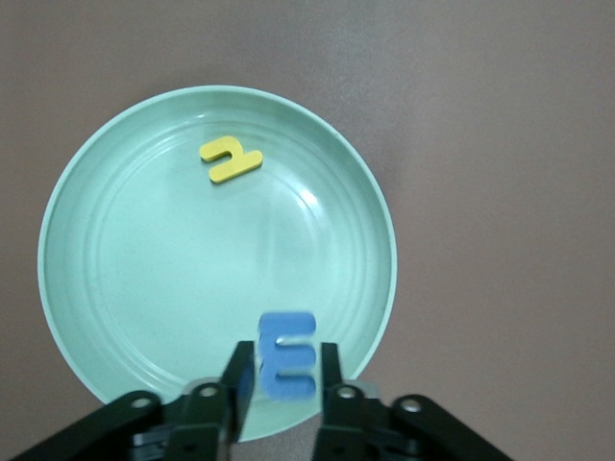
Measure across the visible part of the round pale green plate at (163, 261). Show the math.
Real span ≈ 19.6 cm
Edge pixels: (38, 262), (389, 218)
Span in the image = √((389 − 38)² + (262 − 218)²) = 354 px
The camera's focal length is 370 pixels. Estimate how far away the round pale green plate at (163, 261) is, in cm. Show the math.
Depth = focal length × real span ÷ span in the image = 370 × 19.6 ÷ 354 = 20.5 cm
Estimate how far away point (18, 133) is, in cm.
23.0
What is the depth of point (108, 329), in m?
0.22
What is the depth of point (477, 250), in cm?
23.6
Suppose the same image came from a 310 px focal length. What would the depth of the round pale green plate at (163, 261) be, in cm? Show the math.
Depth = focal length × real span ÷ span in the image = 310 × 19.6 ÷ 354 = 17.2 cm
